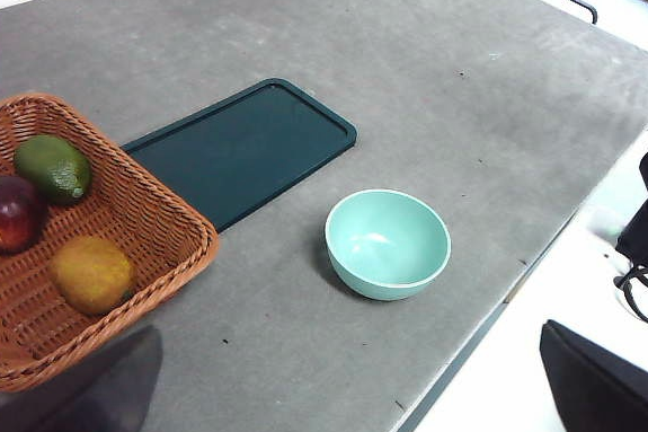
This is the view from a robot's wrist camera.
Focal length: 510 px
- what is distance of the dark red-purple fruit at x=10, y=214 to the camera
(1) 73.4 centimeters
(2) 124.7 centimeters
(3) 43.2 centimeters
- (3)
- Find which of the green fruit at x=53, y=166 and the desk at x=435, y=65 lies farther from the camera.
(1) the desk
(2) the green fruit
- (1)
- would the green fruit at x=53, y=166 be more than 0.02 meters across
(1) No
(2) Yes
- (2)
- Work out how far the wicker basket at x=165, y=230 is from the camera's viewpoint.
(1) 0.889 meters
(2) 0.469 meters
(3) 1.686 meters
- (2)
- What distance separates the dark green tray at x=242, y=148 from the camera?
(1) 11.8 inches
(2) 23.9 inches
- (2)
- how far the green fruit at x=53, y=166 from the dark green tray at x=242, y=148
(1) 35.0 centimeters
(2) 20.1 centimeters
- (2)
